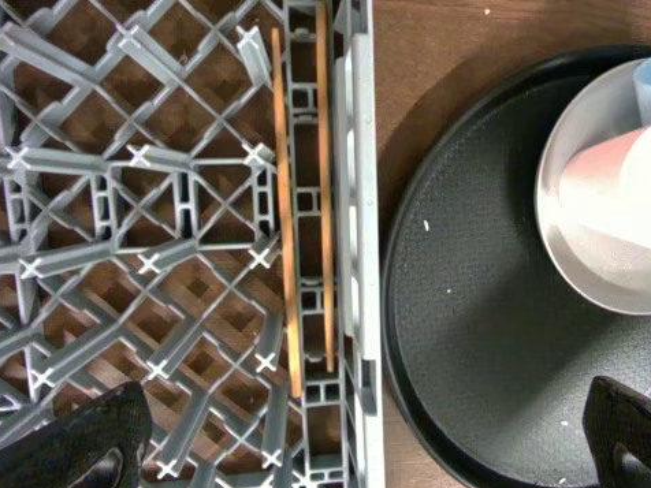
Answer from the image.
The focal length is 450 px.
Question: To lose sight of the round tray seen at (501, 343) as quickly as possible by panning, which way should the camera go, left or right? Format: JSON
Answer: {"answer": "left"}

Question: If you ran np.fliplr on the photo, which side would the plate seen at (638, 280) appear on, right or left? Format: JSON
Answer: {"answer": "left"}

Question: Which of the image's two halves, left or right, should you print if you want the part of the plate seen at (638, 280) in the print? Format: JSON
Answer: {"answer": "right"}

